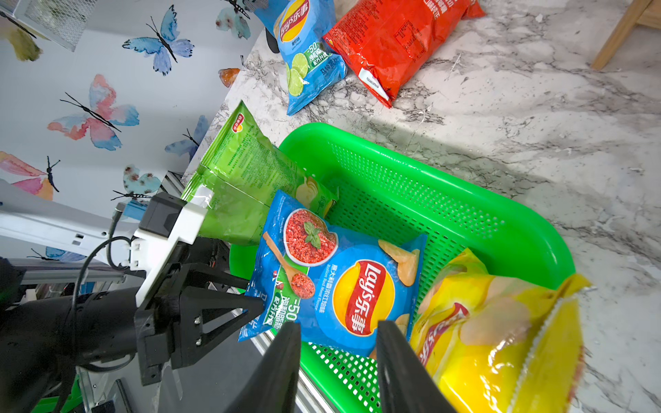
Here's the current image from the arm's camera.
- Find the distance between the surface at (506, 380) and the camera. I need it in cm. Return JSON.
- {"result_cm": 11.9}
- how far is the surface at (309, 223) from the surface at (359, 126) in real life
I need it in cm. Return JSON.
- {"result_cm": 24.3}
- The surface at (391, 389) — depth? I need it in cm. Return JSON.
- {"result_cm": 7.2}
